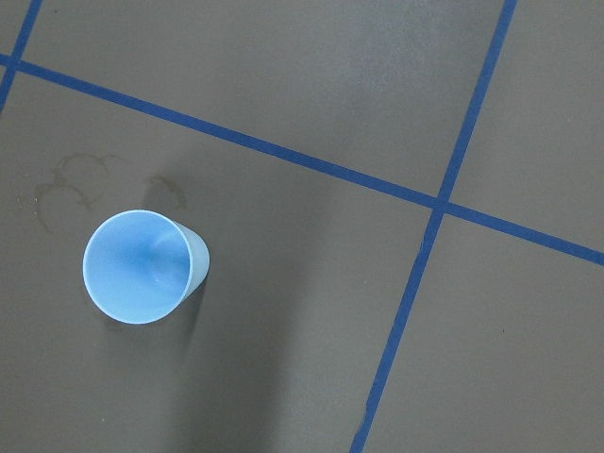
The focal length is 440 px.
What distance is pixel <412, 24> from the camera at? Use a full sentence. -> Looking through the camera, pixel <412, 24> is about 37.3 cm away.
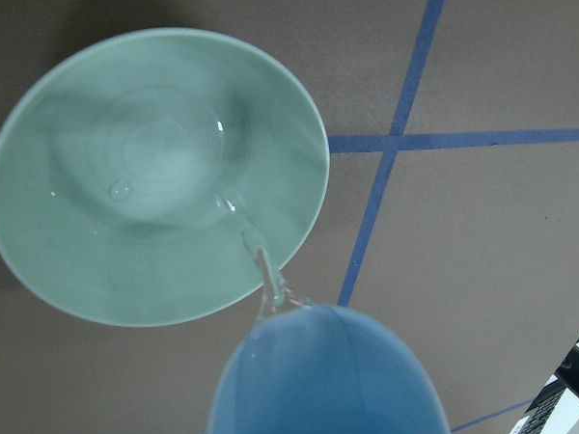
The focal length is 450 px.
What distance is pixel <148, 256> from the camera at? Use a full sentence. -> Looking through the camera, pixel <148, 256> is about 20.0 cm away.
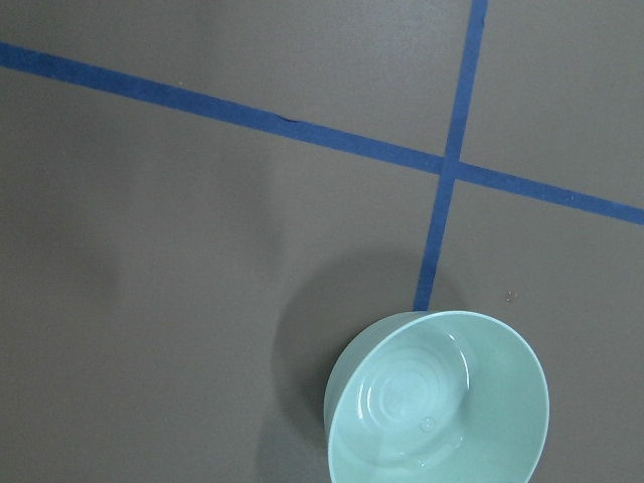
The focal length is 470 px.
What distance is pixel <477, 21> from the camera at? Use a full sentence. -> Looking through the camera, pixel <477, 21> is about 25.7 cm away.
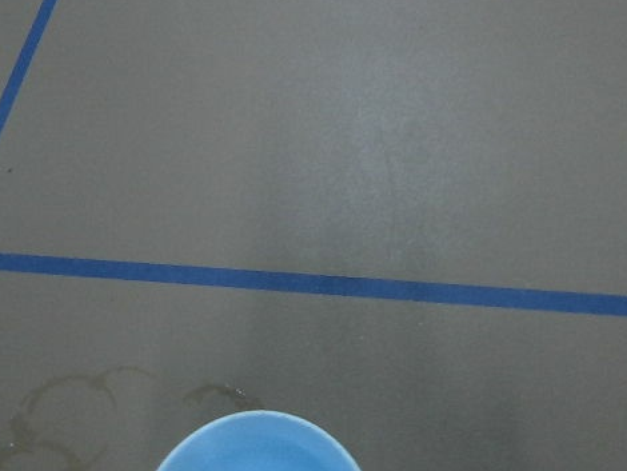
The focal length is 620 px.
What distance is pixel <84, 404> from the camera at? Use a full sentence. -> Looking through the camera, pixel <84, 404> is about 28.6 cm away.
